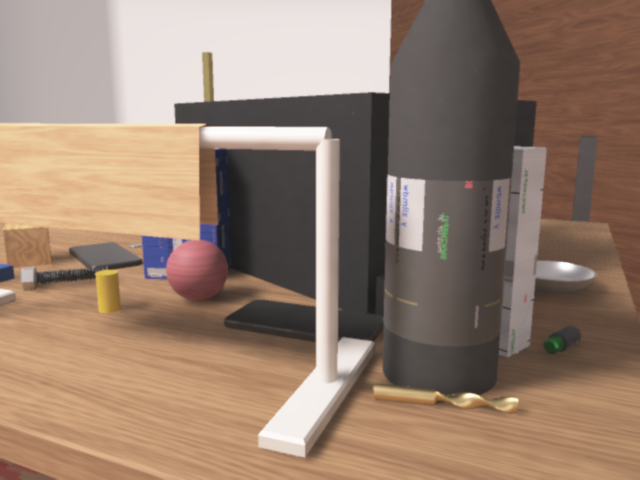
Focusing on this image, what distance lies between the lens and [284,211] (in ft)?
2.065

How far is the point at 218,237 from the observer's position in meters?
0.675

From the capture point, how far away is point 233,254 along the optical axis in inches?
28.70

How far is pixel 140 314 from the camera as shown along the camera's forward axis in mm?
561

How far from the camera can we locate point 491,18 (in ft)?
1.162

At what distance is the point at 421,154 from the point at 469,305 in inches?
4.27

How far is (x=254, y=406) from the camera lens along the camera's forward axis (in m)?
0.379

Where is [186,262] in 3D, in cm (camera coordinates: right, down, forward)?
(-13.9, 2.3, 57.1)

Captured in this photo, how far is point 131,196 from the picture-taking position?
406 millimetres

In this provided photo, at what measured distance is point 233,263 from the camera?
73.2 centimetres

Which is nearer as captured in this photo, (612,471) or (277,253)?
(612,471)

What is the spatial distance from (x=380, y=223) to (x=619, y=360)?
0.237m

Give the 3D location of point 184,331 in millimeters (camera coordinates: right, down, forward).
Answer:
(-128, 86, 515)

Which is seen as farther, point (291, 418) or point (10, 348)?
point (10, 348)

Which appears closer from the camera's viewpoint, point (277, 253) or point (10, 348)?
point (10, 348)

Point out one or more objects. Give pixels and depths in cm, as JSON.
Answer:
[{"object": "ball", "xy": [197, 270], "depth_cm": 57.1}, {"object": "block", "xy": [26, 245], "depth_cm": 74.1}]

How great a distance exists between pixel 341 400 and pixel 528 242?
203 mm

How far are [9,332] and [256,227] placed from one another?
0.288 m
